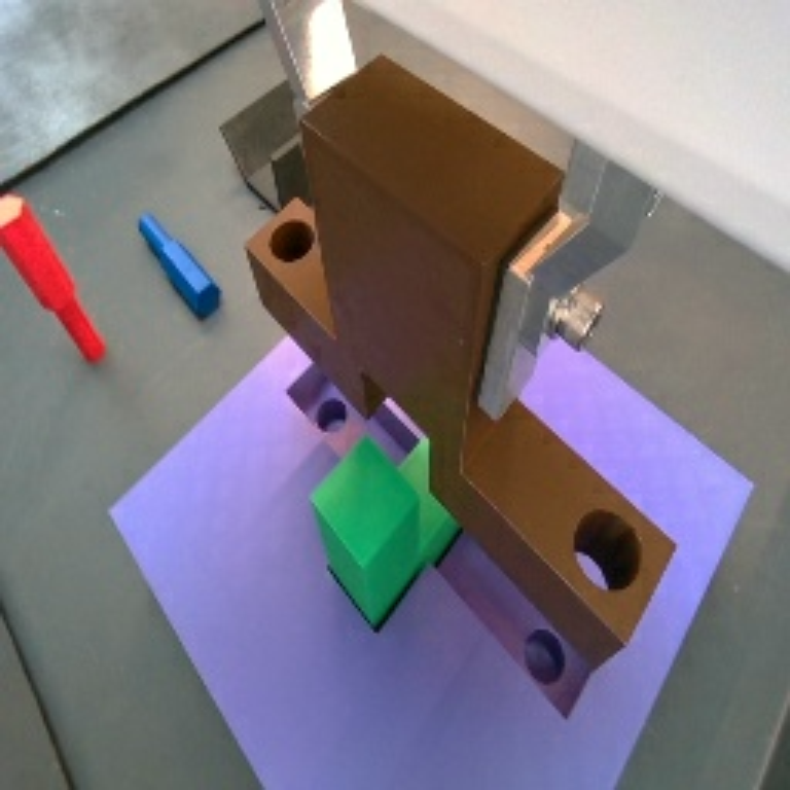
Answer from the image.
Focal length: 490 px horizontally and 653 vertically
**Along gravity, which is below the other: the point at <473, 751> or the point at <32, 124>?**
the point at <32, 124>

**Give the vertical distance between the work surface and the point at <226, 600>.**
about 0.054 m

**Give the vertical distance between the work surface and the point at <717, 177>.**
about 0.236 m

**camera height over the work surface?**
about 0.273 m

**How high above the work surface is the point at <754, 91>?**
about 0.243 m

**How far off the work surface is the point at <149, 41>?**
about 0.030 m

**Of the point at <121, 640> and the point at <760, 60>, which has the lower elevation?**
the point at <121, 640>

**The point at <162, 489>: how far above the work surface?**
about 0.055 m

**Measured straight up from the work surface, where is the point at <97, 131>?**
about 0.000 m

